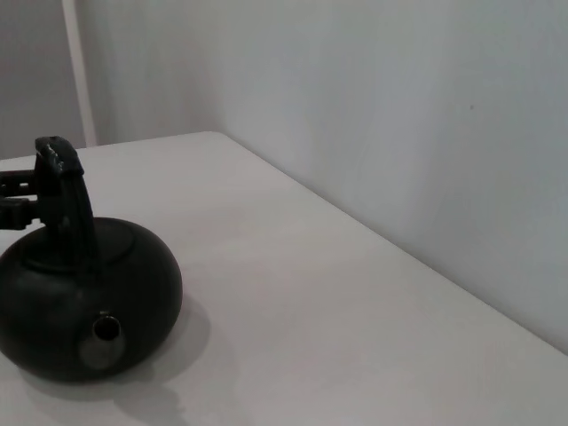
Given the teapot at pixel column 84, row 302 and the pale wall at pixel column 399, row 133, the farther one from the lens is the pale wall.
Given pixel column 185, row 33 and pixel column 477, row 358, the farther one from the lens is pixel column 185, row 33.
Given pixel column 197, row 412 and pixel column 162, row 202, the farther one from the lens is pixel column 162, row 202.
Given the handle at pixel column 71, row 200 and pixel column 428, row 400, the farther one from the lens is pixel column 428, row 400.
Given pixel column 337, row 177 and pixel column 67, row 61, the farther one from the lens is pixel column 67, row 61.
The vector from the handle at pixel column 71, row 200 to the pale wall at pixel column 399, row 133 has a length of 30 centimetres.
